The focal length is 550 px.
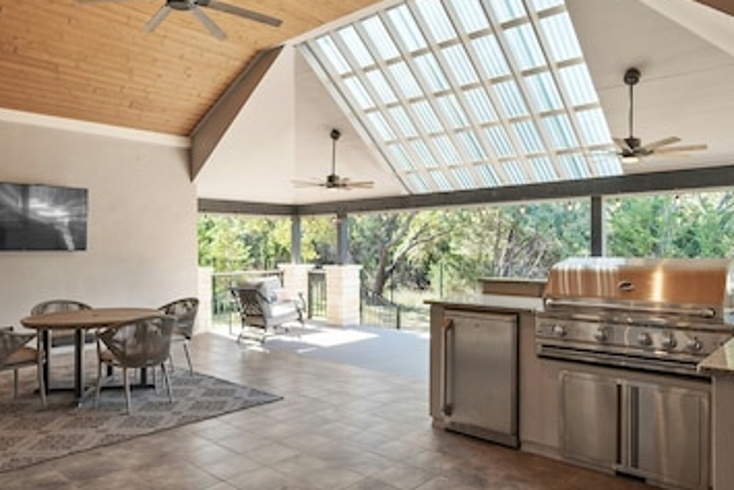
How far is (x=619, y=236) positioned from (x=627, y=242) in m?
0.32

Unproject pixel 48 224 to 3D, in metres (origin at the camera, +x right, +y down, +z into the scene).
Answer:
(-4.00, -0.26, 7.10)

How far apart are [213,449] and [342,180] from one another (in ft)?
19.3

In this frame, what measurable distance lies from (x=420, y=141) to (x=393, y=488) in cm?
724

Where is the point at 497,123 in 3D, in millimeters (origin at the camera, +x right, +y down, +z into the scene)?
(2049, -1904, 8595)

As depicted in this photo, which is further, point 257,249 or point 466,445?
point 257,249

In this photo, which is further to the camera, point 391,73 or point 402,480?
point 391,73

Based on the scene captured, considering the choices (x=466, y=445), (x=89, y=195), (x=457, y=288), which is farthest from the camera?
(x=457, y=288)

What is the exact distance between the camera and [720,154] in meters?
7.14

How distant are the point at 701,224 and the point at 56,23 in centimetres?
1562

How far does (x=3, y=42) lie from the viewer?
19.5ft

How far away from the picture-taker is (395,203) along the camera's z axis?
36.0ft

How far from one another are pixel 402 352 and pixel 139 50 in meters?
4.96

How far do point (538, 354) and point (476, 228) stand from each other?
13.6 m

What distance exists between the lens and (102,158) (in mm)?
7720

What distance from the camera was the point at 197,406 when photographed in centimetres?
476

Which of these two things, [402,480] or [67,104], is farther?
[67,104]

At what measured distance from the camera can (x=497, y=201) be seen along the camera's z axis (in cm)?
939

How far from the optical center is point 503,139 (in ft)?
29.1

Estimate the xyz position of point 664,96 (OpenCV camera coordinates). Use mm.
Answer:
(3657, -1822, 6679)

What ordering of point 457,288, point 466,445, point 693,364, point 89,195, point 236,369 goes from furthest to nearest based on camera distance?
point 457,288
point 89,195
point 236,369
point 466,445
point 693,364

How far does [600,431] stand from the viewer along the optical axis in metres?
3.29

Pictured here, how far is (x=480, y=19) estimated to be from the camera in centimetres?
704
